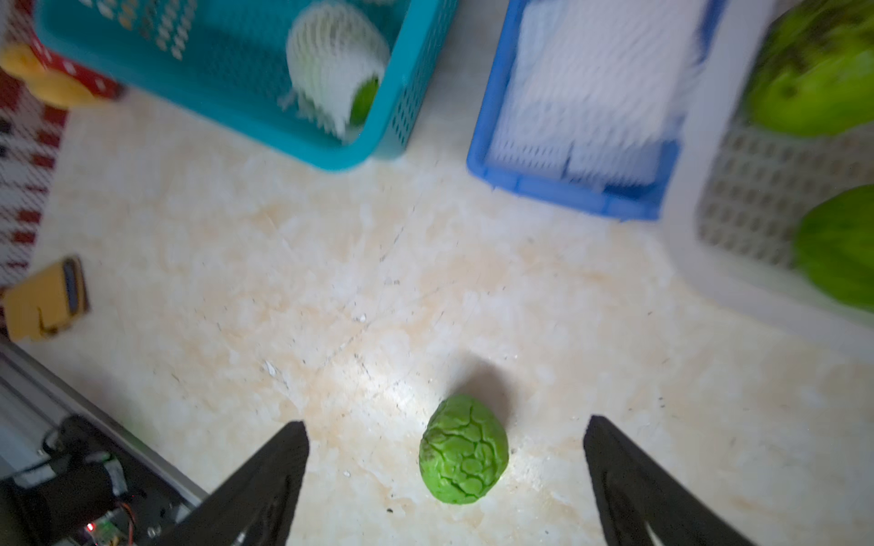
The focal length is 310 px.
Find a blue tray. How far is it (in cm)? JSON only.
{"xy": [623, 201], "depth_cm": 18.9}
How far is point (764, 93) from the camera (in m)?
0.18
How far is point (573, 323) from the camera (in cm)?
24.9
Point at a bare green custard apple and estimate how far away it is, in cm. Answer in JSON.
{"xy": [462, 446], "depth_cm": 21.1}
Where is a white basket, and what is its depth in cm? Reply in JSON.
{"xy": [751, 177], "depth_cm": 21.5}
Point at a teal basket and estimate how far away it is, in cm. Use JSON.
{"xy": [201, 52], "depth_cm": 34.4}
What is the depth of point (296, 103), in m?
0.31
